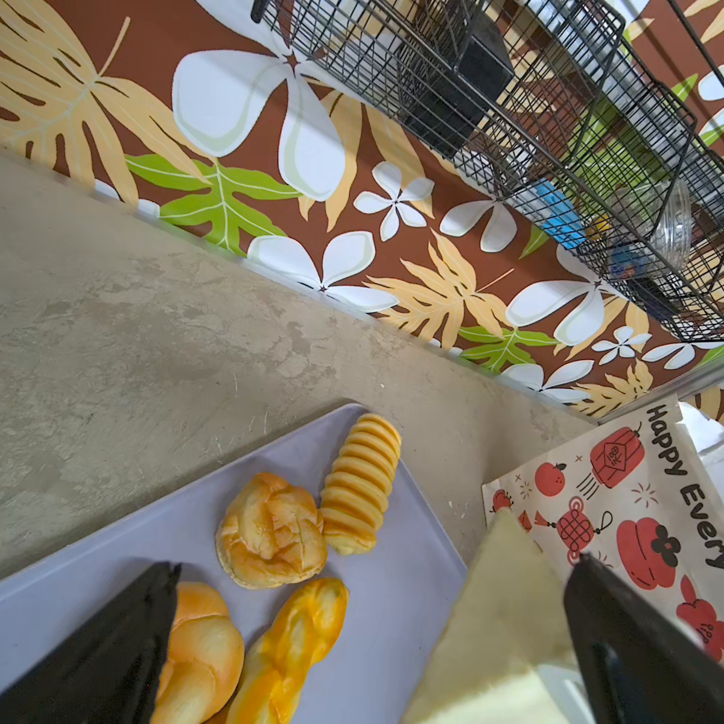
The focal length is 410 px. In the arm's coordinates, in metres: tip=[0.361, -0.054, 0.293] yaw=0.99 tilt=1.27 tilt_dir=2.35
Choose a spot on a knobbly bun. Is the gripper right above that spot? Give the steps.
Knobbly bun: pixel (271, 529)
Going straight down, the gripper lands at: (141, 689)
Offset right in the picture ≈ 0.053 m
Offset up in the picture ≈ 0.094 m
Picture right, in the arm's axes = (cos(yaw), sin(yaw)) = (cos(0.99), sin(0.99)) = (0.549, 0.836)
Picture up, in the arm's axes = (-sin(yaw), cos(yaw)) = (-0.836, 0.549)
Move = offset right × picture right + offset up × picture up = 0.053 × (0.549, 0.836) + 0.094 × (-0.836, 0.549) = (-0.049, 0.096) m
Target = tip + move = (0.361, -0.054) + (-0.049, 0.096) = (0.312, 0.042) m
Length of the move = √((-0.049)² + 0.096²) = 0.108 m
Lined up (within 0.02 m)? 0.108 ≥ 0.02, so no
